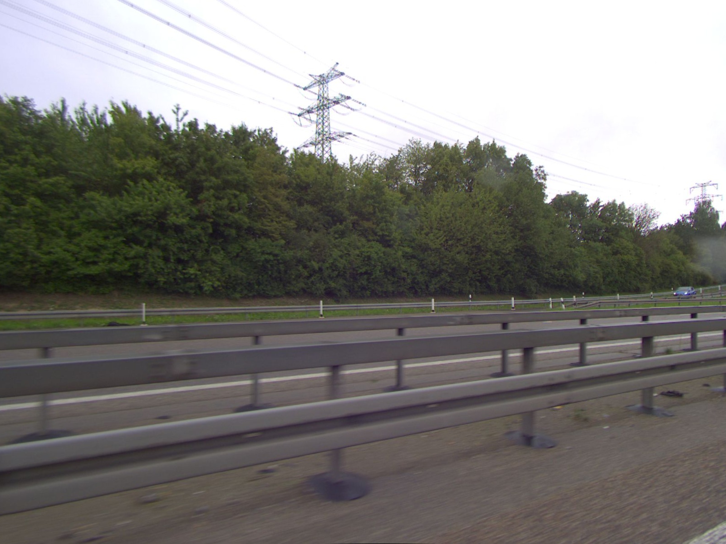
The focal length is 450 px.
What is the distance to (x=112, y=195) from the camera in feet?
87.3

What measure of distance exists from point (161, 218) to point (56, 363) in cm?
2137

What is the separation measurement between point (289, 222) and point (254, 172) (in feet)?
14.1

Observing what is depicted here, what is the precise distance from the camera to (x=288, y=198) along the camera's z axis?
36.5m

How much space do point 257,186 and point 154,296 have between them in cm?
1072

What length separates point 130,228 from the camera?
87.2ft

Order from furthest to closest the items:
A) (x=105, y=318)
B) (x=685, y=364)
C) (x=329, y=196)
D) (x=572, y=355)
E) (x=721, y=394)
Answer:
(x=329, y=196)
(x=105, y=318)
(x=572, y=355)
(x=721, y=394)
(x=685, y=364)

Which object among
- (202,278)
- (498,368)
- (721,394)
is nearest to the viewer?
(721,394)

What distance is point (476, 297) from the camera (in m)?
45.1

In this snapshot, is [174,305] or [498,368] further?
[174,305]

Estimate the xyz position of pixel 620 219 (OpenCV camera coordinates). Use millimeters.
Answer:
(40261, -7853, 67872)

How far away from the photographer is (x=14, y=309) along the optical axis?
20296 mm

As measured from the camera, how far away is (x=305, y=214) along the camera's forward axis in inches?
1457

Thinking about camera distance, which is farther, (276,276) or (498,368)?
(276,276)

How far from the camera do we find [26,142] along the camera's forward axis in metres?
24.7

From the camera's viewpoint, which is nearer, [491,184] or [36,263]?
[36,263]

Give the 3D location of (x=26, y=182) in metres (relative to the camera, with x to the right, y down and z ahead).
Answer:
(-17.96, -4.58, 24.79)

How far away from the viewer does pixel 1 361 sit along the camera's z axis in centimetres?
916

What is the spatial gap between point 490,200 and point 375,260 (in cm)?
1506

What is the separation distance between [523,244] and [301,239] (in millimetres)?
29212

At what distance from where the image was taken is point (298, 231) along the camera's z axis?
1341 inches

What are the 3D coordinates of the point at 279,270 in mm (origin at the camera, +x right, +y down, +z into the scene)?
(-6166, -105, 33466)

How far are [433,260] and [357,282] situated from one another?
881 cm
